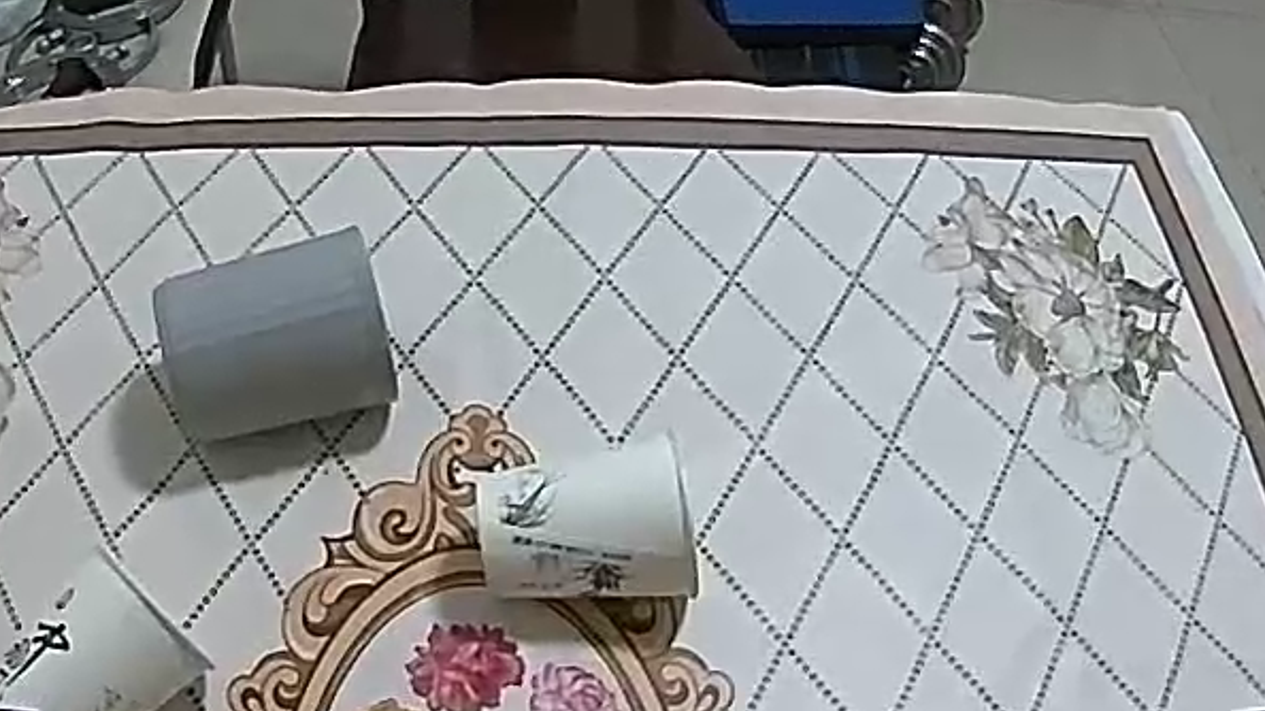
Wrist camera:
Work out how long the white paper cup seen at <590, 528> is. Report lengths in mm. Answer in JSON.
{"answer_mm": 83}

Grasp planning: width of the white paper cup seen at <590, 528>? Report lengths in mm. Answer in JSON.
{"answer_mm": 56}

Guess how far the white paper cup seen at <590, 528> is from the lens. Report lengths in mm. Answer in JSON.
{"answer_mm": 518}

